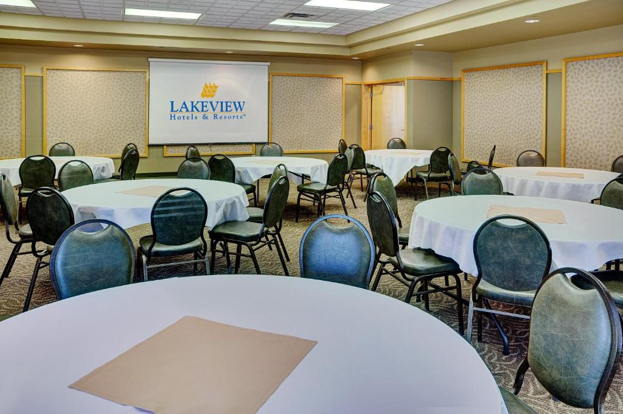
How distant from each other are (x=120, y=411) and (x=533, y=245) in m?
2.37

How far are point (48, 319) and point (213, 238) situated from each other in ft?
9.23

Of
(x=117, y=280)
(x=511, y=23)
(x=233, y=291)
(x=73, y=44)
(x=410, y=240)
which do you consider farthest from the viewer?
(x=73, y=44)

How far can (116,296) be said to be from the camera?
6.95ft

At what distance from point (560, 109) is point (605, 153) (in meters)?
1.10

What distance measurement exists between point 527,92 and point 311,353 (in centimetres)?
903

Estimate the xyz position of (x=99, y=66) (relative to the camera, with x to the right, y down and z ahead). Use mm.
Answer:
(-4264, -2832, 10648)

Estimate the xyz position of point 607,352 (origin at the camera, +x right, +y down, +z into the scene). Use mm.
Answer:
(896, 441, 1604)

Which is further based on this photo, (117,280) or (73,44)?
(73,44)

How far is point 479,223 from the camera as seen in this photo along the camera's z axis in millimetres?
3490

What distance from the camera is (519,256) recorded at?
296 centimetres

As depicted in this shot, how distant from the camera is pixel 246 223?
479cm

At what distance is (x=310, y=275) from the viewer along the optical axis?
2822mm

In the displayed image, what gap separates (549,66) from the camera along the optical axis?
8953 millimetres

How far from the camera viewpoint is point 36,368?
4.90 feet

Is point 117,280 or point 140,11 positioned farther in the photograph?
point 140,11

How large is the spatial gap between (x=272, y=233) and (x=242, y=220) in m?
0.30

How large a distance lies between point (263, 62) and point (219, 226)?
7.92 metres

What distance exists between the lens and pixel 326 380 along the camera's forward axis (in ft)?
4.67

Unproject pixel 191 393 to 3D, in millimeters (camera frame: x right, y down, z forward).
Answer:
(-309, 479, 1360)

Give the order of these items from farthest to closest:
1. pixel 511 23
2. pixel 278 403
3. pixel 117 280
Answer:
1. pixel 511 23
2. pixel 117 280
3. pixel 278 403

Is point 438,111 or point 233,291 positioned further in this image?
point 438,111

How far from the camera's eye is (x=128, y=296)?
211 cm
